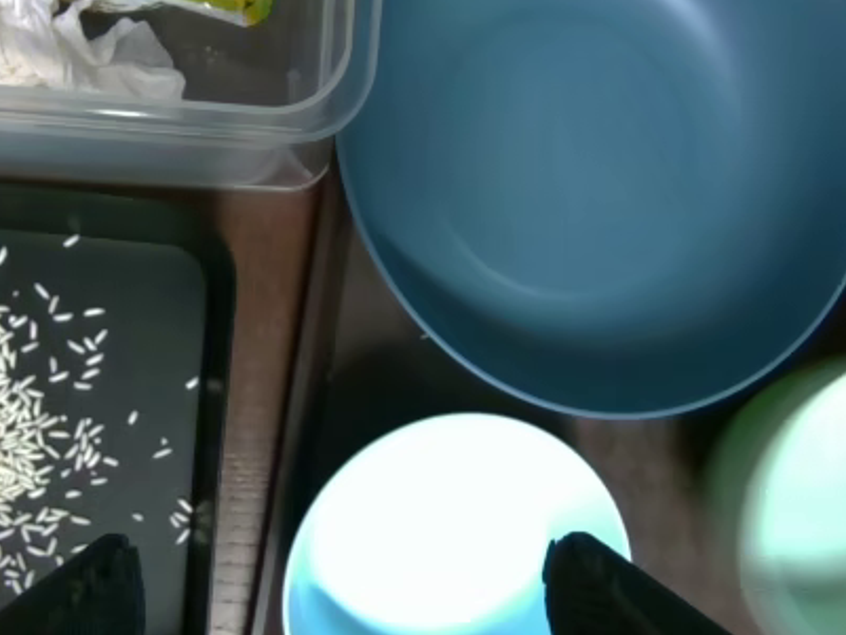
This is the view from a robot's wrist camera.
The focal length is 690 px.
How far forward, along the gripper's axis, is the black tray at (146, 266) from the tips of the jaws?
16.6 cm.
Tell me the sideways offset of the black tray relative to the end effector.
Left: 7.1 cm.
